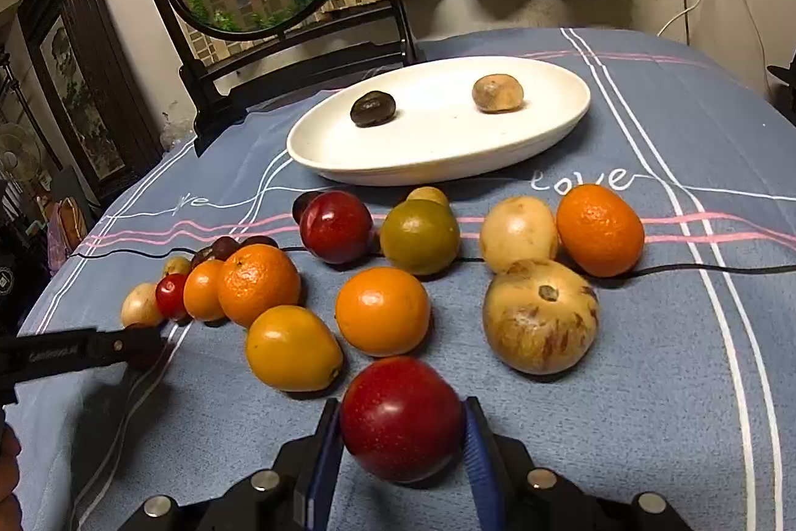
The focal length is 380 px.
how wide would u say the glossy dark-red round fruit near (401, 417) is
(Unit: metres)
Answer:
0.037 metres
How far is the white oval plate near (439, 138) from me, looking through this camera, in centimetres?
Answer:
27.7 centimetres
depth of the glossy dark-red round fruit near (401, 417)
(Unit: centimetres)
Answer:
9.9 centimetres
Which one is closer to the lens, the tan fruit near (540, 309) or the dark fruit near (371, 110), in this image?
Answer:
The tan fruit
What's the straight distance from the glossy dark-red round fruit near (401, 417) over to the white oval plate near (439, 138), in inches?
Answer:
9.7 inches
